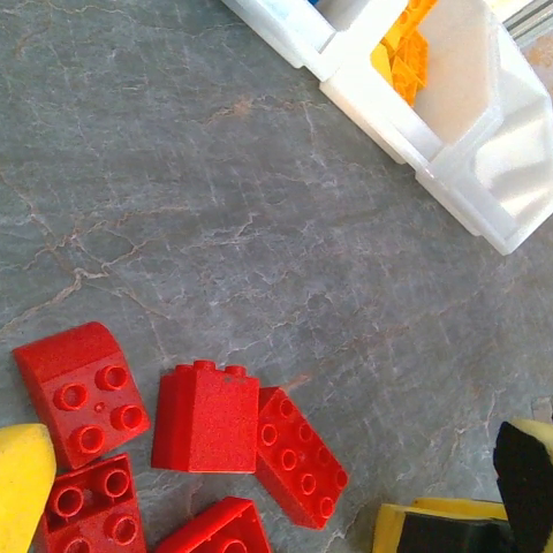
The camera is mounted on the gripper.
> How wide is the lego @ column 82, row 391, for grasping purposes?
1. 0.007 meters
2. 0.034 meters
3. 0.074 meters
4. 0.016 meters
2. 0.034 meters
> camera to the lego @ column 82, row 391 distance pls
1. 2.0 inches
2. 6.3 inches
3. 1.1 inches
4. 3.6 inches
2. 6.3 inches
